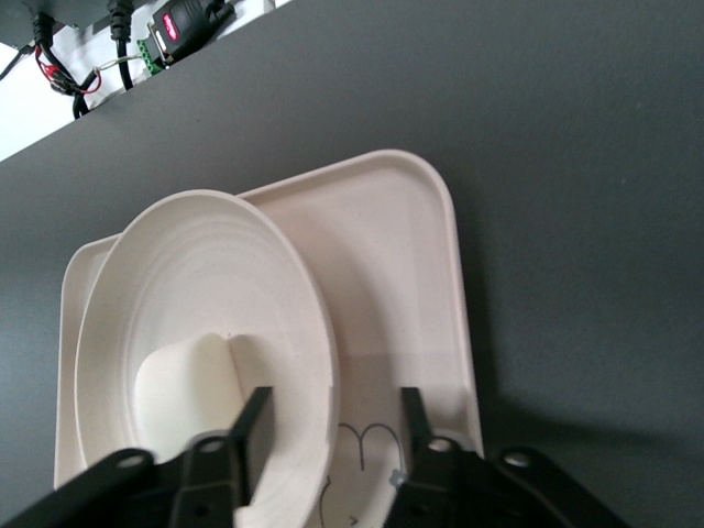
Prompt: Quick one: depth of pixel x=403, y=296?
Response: Approx. 19.1 cm

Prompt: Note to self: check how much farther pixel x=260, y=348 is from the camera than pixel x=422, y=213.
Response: Approx. 3.8 cm

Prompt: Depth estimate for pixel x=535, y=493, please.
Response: Approx. 9.5 cm

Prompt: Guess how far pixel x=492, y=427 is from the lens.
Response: Approx. 17.0 cm

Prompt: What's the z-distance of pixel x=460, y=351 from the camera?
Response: Approx. 17.5 cm

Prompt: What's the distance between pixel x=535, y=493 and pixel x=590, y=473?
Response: Approx. 7.5 cm

